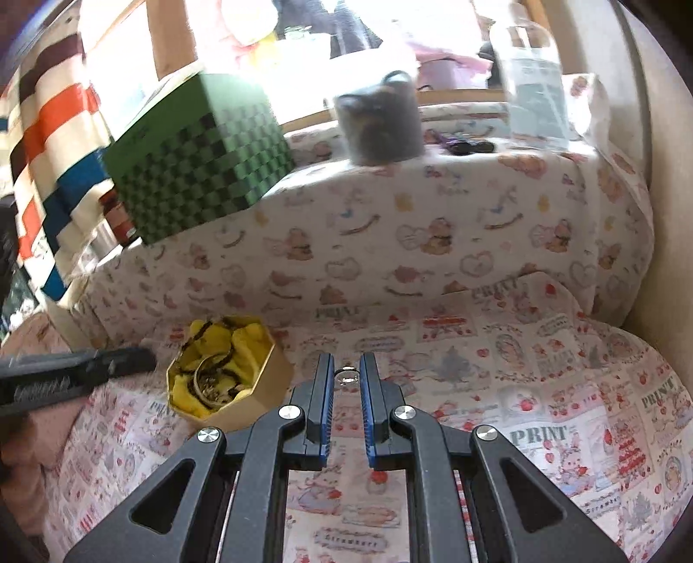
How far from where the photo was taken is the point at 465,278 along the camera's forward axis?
0.814 feet

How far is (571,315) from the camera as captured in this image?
0.19 metres

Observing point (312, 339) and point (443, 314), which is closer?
point (443, 314)

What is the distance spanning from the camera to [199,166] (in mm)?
185

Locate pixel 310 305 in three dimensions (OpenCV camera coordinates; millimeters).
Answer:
(-42, 15, 305)

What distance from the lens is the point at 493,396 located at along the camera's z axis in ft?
0.54

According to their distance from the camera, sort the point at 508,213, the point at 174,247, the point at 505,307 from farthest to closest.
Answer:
1. the point at 174,247
2. the point at 505,307
3. the point at 508,213

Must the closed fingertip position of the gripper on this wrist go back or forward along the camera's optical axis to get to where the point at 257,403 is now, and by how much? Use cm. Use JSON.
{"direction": "forward", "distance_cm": 5.6}

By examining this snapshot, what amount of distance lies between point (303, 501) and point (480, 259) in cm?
25.2

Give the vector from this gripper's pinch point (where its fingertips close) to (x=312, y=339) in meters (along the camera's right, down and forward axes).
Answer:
(-0.035, 0.011, 0.135)

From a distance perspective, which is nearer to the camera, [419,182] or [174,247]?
[419,182]

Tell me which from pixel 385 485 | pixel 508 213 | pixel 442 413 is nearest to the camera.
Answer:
pixel 385 485

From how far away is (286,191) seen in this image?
0.22 m

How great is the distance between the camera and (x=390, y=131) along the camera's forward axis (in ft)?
0.64

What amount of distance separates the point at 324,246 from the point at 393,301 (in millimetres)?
94

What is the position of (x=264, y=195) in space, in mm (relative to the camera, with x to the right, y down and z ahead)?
(-77, -91, 230)

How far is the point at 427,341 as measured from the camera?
0.727 feet

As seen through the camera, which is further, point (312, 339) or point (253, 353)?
point (312, 339)

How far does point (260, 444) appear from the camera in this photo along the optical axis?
62 mm

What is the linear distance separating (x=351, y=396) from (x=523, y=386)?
0.450 feet

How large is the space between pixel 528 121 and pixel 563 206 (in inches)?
3.79

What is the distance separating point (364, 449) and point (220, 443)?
0.13m

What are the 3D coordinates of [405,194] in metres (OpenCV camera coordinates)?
(0.049, -0.082, 0.207)

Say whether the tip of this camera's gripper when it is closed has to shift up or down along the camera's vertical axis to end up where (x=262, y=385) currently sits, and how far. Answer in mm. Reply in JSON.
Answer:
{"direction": "down", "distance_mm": 36}

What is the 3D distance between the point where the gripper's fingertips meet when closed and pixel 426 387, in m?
0.09

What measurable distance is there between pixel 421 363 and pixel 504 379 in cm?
7.1

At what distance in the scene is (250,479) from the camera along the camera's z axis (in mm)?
48
